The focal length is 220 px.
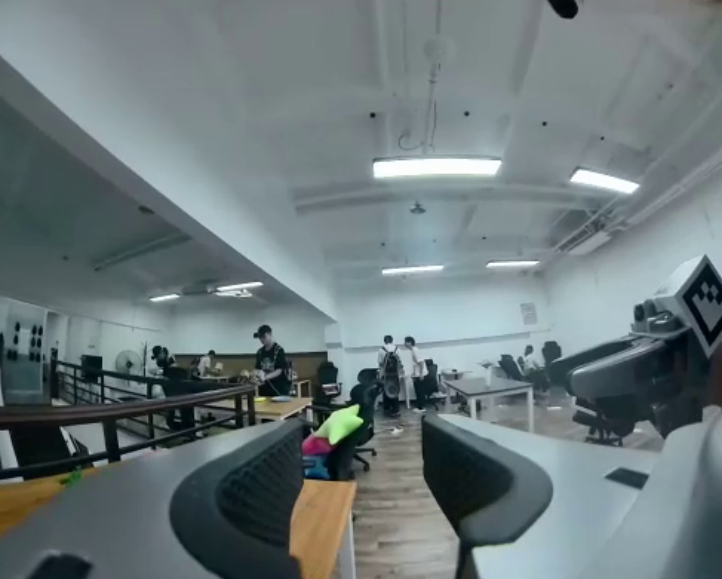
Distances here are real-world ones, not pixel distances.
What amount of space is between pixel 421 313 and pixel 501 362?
2.082m

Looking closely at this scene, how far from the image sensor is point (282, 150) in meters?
2.441

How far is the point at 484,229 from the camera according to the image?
410.3 cm

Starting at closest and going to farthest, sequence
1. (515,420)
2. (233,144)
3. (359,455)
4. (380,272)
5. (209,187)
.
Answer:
(209,187)
(233,144)
(359,455)
(515,420)
(380,272)

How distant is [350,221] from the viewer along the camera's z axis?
3770mm

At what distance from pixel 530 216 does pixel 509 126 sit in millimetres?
2226

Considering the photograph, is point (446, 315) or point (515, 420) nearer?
point (515, 420)

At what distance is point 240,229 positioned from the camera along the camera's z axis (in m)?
1.872

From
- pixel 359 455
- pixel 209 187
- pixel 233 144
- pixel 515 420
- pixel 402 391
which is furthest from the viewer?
pixel 402 391

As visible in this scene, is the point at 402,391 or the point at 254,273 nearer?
the point at 254,273

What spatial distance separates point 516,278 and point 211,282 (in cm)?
774.8

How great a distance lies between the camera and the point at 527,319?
197.23 inches

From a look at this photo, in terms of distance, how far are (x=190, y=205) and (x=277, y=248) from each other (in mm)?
1383

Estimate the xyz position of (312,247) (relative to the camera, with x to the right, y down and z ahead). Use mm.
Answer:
(-878, -769, 3963)

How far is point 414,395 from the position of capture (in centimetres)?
454.4

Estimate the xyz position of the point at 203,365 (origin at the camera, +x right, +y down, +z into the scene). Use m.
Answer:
(-3.632, 1.704, 4.342)

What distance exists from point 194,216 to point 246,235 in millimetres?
663

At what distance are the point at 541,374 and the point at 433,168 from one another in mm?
4482

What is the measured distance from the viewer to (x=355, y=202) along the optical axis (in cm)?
319.6

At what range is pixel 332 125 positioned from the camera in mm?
2206

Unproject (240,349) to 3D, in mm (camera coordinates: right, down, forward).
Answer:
(-2875, 1401, 4836)

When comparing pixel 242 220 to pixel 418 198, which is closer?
pixel 242 220

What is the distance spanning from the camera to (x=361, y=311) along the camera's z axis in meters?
5.293
